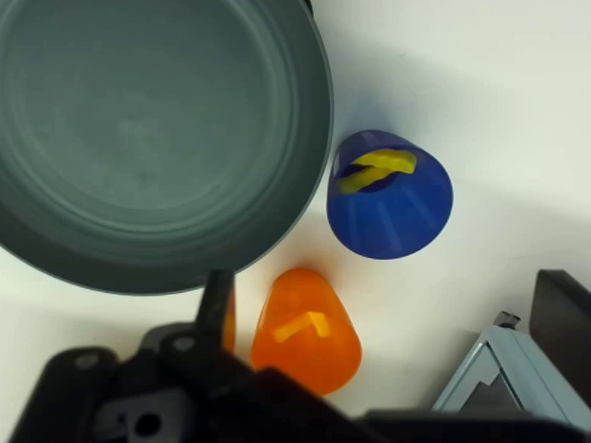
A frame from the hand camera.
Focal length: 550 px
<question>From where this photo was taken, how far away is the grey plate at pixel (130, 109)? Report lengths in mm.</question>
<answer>I'd estimate 371 mm.</answer>
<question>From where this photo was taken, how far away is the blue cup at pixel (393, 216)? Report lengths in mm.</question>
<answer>I'd estimate 393 mm.</answer>
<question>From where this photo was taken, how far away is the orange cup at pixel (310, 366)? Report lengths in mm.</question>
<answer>I'd estimate 417 mm.</answer>
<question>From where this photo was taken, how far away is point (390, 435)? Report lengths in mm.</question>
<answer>I'd estimate 89 mm.</answer>
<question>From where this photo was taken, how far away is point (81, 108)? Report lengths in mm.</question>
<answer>I'd estimate 368 mm.</answer>
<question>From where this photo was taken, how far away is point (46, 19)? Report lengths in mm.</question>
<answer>I'd estimate 345 mm.</answer>
